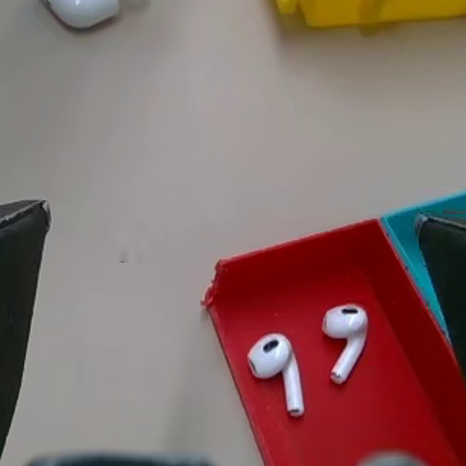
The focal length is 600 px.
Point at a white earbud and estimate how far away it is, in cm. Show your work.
Position in the image: (346, 322)
Endpoints: (345, 305), (345, 380)
Size in the image = 380 - 305 = 75 px
Actual size ~ 2.9 cm
Distance = focal length * actual size / size in the image = 600 * 2.9 / 75 = 23.2 cm
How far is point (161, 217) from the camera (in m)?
0.269
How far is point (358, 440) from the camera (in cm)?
21.9
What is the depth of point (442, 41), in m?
0.349
